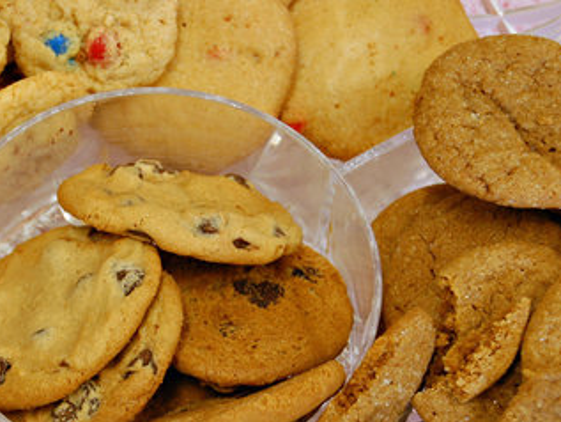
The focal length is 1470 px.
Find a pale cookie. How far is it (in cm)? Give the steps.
Pixel: (183, 211)
Edges: (61, 185), (301, 238)
Size in the image = sqrt((301 - 61)^2 + (238 - 185)^2) = 246 px
Physical size: about 6.1 cm
Distance from the camera = focal length * physical size / size in the image = 1470 * 6.1 / 246 = 36.5 cm
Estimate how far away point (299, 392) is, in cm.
33.6
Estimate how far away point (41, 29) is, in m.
0.40
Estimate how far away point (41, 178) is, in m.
0.42
